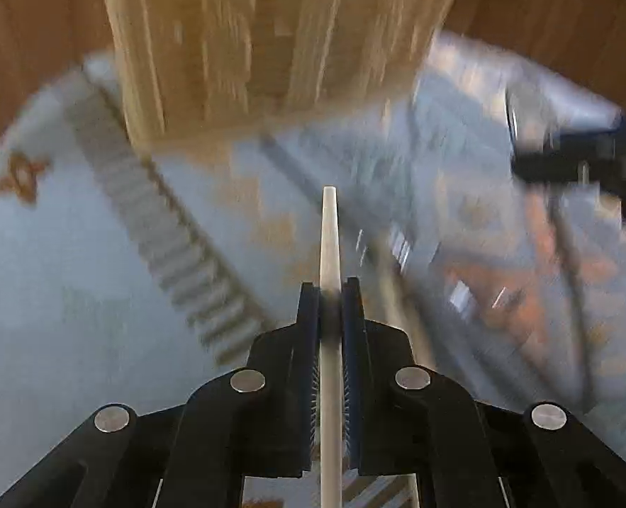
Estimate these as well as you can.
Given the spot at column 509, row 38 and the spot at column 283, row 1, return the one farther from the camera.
The spot at column 509, row 38.

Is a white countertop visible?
Nope.

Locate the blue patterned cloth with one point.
column 50, row 329

